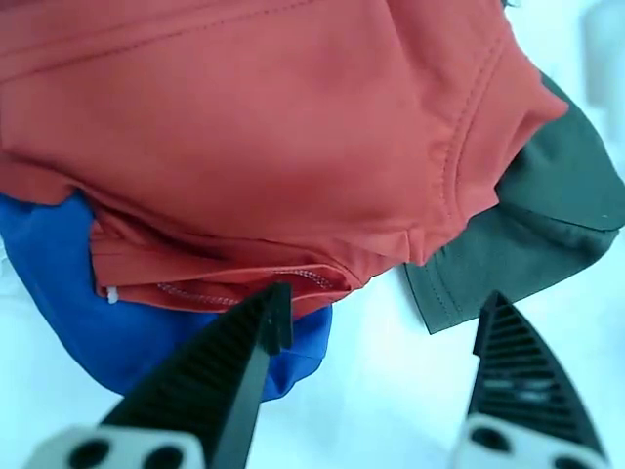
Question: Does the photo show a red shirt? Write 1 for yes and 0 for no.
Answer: 1

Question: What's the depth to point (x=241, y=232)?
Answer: Relative to the camera, point (x=241, y=232) sits at a depth of 0.159m.

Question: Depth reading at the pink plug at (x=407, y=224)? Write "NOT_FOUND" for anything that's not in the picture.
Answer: NOT_FOUND

